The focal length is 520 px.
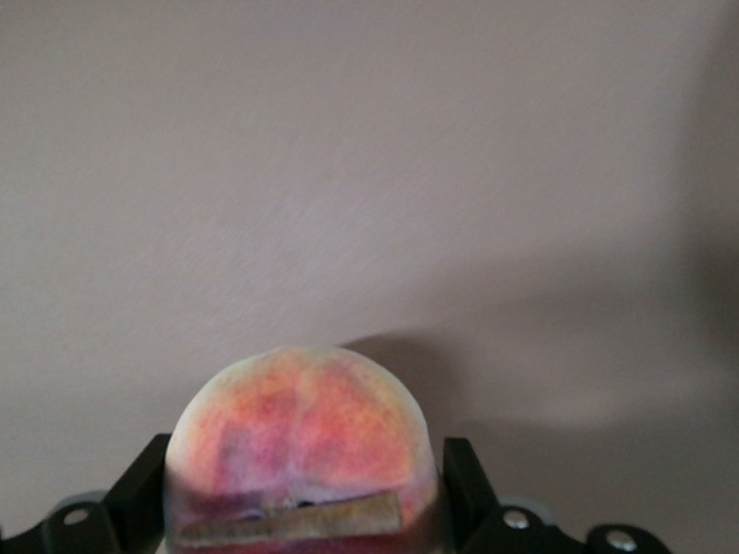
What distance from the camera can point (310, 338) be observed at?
0.192m

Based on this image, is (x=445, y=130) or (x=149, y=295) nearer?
(x=445, y=130)

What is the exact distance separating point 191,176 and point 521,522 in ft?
0.536

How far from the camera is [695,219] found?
0.536 feet

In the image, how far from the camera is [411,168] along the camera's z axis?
0.600ft

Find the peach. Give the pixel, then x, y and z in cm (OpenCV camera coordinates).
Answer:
[301, 432], at (-1.6, 3.5, 11.7)

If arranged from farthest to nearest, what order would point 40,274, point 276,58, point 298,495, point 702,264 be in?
point 40,274
point 276,58
point 702,264
point 298,495

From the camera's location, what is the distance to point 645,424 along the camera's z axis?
170 mm

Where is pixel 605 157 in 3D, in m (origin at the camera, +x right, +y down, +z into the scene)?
(0.076, -0.039, 0.169)

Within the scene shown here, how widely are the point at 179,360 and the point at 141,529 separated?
87 mm

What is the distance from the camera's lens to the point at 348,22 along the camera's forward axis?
0.610ft

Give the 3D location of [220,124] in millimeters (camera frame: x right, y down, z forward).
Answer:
(-58, -59, 197)

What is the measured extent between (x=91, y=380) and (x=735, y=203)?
0.241 meters

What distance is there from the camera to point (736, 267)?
16.1 cm

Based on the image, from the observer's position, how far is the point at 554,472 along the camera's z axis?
17.6 cm

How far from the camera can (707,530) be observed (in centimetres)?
16.7

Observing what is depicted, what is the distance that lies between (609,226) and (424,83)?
0.079m
